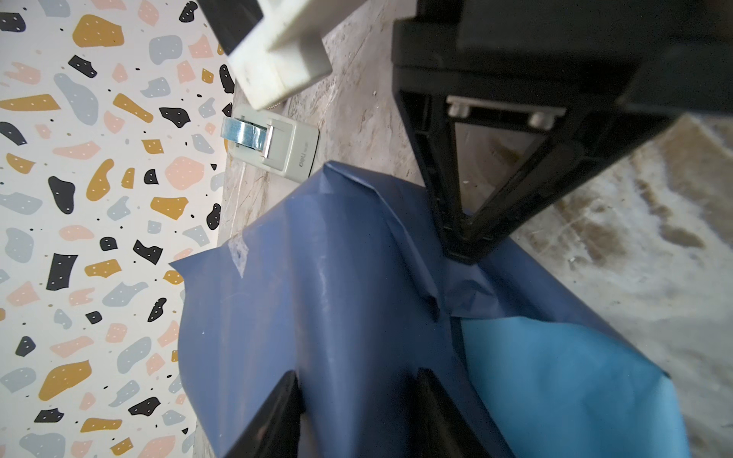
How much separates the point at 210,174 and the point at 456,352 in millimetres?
543

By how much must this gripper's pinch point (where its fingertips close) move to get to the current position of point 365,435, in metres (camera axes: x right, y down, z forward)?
(0.002, 0.000, -0.022)

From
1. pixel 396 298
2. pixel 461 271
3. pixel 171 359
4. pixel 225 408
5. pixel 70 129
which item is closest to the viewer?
pixel 396 298

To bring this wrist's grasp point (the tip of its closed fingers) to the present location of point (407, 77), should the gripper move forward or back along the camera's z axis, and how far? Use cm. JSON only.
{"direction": "back", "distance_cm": 2.5}

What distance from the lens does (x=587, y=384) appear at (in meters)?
0.090

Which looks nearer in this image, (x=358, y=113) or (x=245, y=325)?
(x=245, y=325)

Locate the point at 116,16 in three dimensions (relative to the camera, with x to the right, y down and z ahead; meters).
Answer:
(-0.384, -0.332, 0.402)

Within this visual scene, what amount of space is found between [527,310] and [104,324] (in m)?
0.601

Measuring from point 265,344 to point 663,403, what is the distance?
14.0 cm

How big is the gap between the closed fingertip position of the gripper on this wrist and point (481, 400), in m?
0.059

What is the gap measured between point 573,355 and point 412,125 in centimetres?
9.5

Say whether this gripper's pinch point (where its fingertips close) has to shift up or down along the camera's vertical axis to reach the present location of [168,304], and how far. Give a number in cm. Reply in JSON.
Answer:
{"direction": "down", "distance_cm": 5.8}

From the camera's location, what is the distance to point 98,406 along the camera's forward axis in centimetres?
43.0

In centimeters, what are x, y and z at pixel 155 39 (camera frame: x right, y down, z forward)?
(-34.9, -32.1, 43.3)

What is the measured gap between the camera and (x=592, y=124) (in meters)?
0.061

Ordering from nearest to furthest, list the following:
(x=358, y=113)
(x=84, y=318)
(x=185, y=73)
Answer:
(x=358, y=113)
(x=84, y=318)
(x=185, y=73)

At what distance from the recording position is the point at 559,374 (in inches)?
3.75

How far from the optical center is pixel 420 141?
0.085 meters

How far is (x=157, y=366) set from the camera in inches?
18.86

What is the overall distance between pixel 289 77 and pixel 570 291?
13.0cm

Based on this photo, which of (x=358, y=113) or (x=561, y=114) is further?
(x=358, y=113)

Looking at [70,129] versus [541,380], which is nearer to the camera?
[541,380]

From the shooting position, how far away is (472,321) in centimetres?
11.7

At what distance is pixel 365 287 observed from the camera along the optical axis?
0.082m

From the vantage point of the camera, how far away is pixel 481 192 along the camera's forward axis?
126mm

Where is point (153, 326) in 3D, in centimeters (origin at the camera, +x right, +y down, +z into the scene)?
(-38.3, 14.3, 46.9)

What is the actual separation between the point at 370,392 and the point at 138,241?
1.770 feet
